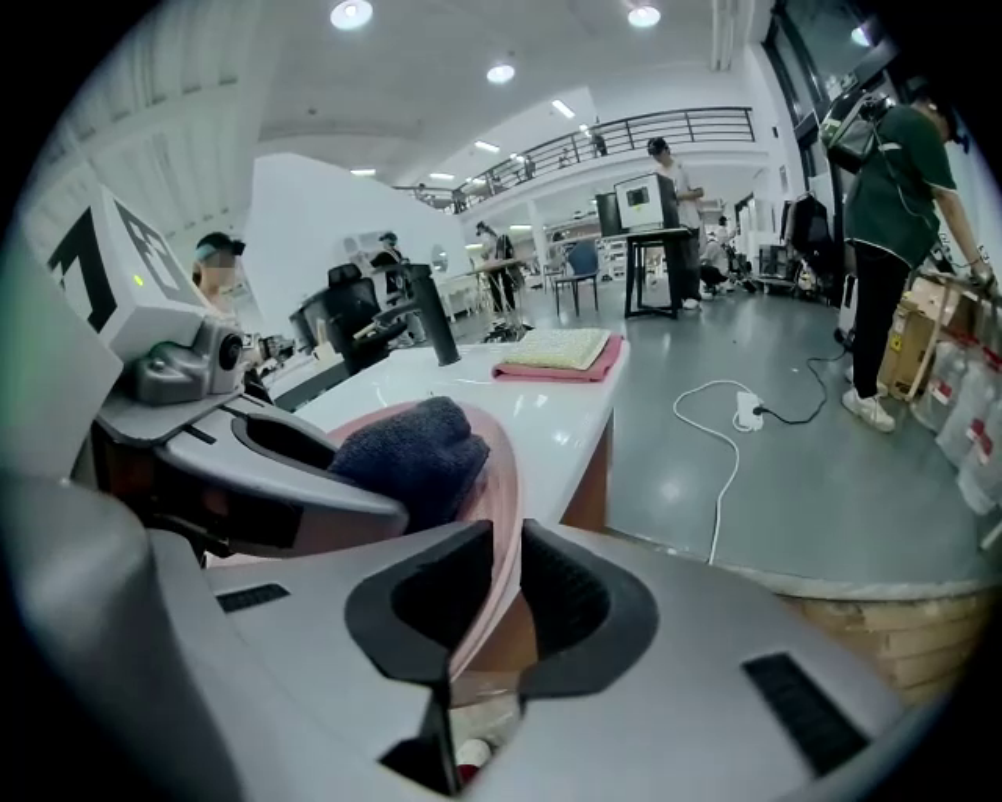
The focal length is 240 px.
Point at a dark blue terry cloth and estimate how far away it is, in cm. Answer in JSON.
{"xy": [423, 458], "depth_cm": 11.6}
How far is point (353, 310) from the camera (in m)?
1.863
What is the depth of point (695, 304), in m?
1.911
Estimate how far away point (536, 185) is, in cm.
354.5
